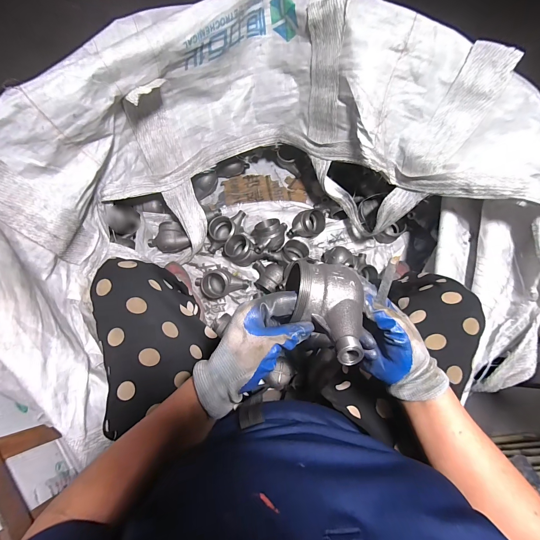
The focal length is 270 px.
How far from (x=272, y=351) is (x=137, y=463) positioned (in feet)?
0.530

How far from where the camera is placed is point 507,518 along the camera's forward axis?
0.254 meters

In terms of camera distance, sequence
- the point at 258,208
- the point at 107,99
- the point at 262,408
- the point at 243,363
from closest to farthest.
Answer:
the point at 243,363, the point at 262,408, the point at 107,99, the point at 258,208

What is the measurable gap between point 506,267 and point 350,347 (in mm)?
623

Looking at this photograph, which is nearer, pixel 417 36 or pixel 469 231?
pixel 417 36

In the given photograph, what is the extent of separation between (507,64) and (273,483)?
846mm

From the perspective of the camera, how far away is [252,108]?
0.803m

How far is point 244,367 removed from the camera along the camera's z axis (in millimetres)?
260

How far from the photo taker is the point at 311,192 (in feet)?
3.161

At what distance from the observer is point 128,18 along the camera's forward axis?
2.046 feet

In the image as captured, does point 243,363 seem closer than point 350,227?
Yes

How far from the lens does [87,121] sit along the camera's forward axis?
1.888 ft

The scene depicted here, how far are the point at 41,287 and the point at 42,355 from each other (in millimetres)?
199

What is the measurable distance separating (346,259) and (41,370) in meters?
0.722

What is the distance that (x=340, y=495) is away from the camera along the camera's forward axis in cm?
20.9

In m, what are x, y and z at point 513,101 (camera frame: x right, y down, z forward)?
(0.518, -0.358, 0.582)

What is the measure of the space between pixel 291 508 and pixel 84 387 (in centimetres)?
48.7

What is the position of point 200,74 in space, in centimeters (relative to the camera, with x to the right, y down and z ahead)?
(-17.4, -49.0, 68.5)

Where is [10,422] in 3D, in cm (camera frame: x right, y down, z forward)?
(-52.2, 30.7, 55.0)

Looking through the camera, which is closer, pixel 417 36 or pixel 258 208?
pixel 417 36

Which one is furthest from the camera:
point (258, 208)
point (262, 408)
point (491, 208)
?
point (258, 208)

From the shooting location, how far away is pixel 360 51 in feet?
1.954

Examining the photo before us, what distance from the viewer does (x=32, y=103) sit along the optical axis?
509mm
